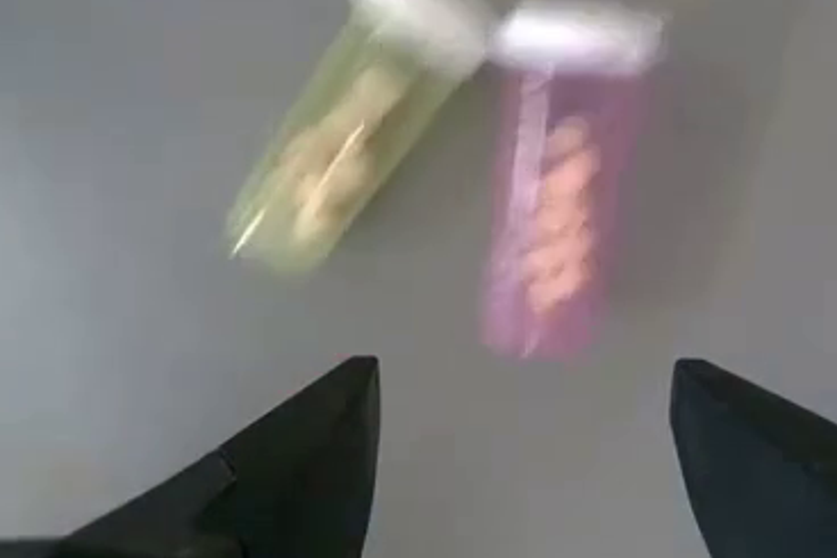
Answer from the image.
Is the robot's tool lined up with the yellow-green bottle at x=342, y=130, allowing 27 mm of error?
No
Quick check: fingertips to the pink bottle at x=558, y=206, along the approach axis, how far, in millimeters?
59 mm
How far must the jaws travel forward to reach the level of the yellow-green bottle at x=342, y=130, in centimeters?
5.7 cm
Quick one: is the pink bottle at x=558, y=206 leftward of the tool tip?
No
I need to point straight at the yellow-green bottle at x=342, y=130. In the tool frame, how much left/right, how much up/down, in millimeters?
35 mm to the left, 28 mm up
